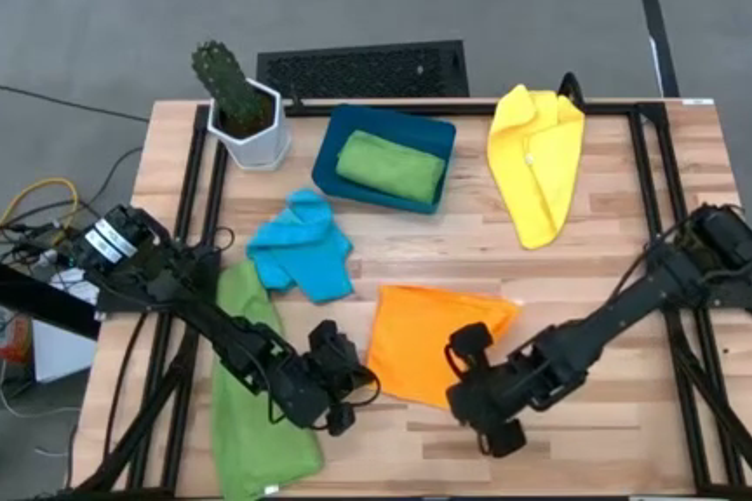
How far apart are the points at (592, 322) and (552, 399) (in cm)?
10.9
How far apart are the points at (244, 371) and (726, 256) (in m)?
0.657
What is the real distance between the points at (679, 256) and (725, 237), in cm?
6.9
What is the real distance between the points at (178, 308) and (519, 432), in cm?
50.5
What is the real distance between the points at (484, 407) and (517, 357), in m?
0.077
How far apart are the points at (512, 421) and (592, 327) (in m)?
0.229
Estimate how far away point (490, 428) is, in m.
0.689
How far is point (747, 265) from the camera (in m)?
0.646
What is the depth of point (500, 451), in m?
0.786
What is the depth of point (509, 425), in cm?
80.5
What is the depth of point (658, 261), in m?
0.652
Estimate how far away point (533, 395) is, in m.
0.698
